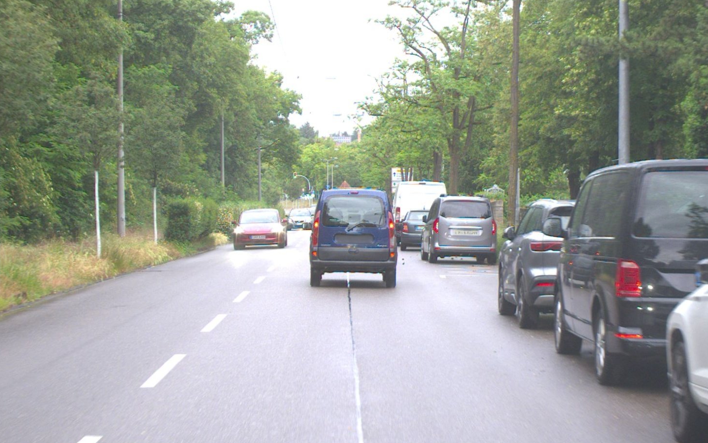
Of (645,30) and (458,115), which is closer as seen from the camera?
(645,30)

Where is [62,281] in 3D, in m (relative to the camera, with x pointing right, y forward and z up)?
(-5.19, 29.71, -1.06)

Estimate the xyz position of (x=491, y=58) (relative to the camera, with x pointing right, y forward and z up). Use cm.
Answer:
(642, 7819, 762)

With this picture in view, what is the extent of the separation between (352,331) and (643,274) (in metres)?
6.66

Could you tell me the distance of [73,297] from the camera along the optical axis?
27.2m

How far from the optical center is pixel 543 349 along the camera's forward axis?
17777mm

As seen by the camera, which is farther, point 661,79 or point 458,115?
point 458,115

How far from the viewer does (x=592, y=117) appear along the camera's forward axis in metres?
48.7

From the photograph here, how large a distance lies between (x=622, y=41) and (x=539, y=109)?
20422 mm

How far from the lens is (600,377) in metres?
14.8

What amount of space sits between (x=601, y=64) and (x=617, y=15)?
1.45m

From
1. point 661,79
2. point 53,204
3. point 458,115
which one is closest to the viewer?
point 661,79

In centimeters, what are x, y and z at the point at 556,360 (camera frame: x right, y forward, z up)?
(204, 1671, -138)

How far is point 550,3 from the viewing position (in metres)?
61.9

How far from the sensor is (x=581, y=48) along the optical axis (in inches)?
2047

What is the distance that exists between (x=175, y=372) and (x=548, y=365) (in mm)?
3582

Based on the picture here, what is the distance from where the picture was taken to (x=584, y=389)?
1398 cm

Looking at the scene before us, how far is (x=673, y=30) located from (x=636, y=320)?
31.4m

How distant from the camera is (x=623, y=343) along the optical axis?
546 inches

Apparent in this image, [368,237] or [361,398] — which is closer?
[361,398]

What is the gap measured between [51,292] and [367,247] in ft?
18.9

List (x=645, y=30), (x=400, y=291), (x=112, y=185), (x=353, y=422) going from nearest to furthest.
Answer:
(x=353, y=422)
(x=400, y=291)
(x=645, y=30)
(x=112, y=185)

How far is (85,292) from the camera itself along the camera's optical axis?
94.8ft
